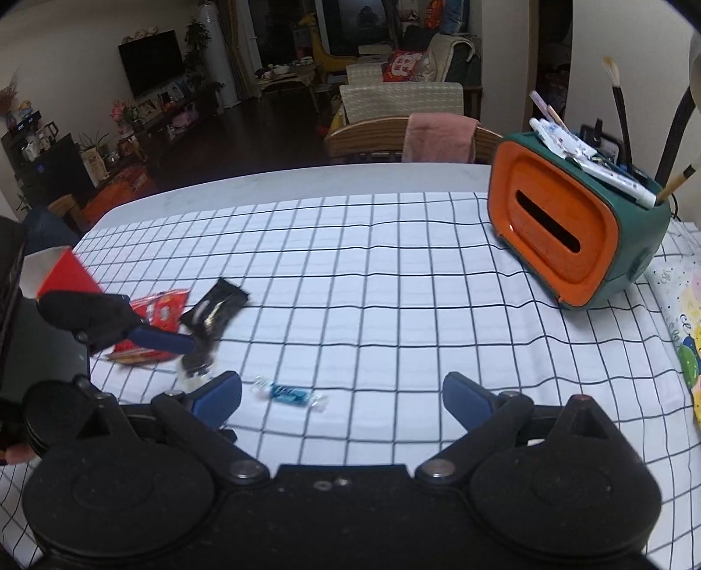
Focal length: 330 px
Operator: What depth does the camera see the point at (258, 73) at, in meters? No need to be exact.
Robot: 2.91 m
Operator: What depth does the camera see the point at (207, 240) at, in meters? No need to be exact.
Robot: 0.46 m
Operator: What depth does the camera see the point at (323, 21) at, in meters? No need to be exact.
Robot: 3.24 m
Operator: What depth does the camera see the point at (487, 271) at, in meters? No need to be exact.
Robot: 0.35 m
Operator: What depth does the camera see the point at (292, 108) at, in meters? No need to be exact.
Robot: 3.19 m
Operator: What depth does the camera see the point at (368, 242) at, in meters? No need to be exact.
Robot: 0.40 m
